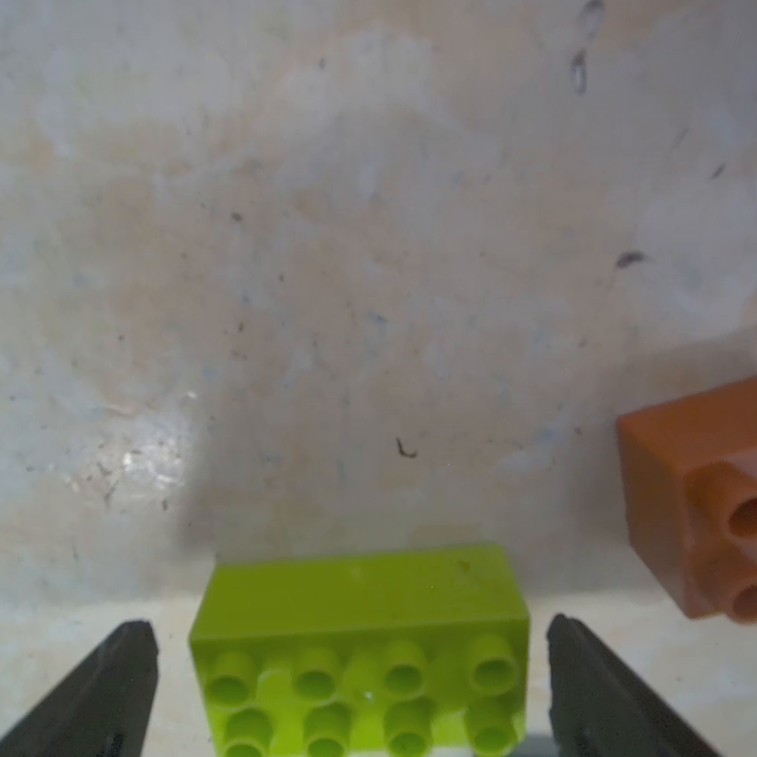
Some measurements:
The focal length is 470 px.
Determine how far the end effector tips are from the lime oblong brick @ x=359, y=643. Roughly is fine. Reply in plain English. About 1 cm straight-line.
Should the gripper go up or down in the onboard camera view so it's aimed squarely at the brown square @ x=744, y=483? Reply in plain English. Direction: up.
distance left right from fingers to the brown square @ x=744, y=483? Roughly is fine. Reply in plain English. That's 6 cm right.
